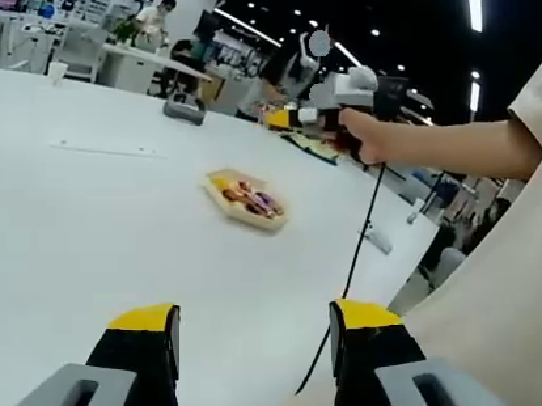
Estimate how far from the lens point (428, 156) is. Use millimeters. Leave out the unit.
335
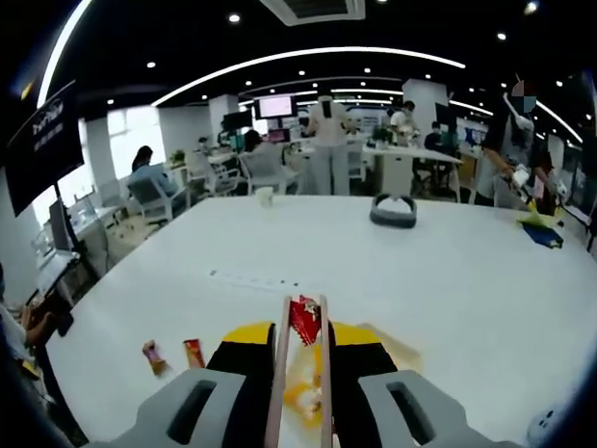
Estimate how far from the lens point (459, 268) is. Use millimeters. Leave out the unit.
214
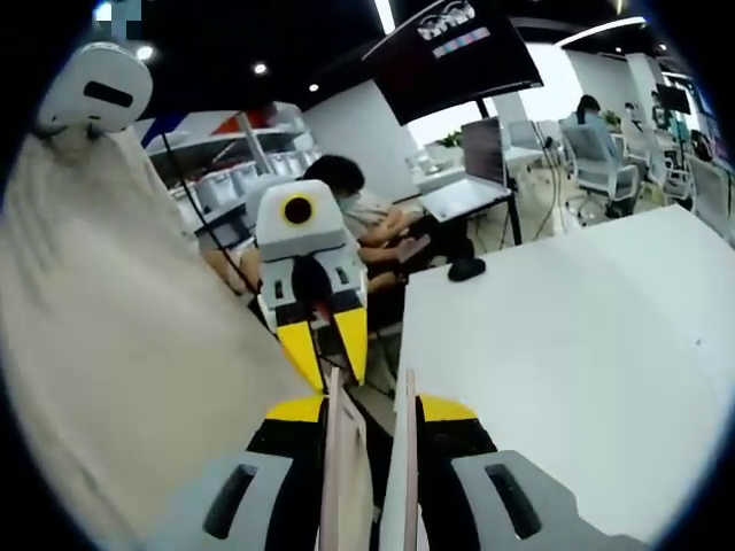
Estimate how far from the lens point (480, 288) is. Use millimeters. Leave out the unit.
517
